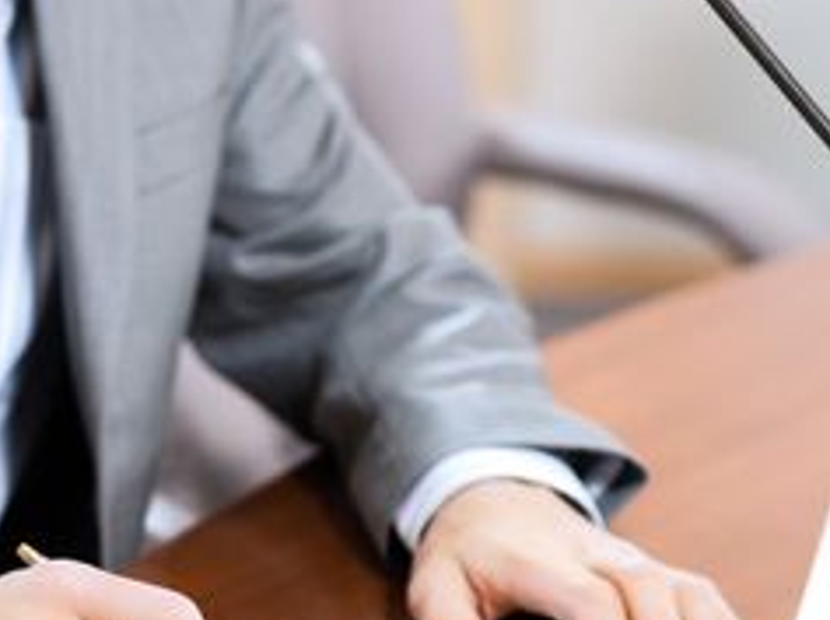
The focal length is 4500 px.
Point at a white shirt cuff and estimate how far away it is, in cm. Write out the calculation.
Location: (499, 471)
Opposite edges: (404, 495), (618, 467)
Size in pixels = √((618 − 404)² + (495 − 467)²) = 216 px
Real size ≈ 9.1 cm
Depth = focal length × real size ÷ size in pixels = 4500 × 9.1 ÷ 216 = 189.6 cm
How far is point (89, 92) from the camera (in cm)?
201.2
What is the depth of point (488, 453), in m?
1.91
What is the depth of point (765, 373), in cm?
224.1
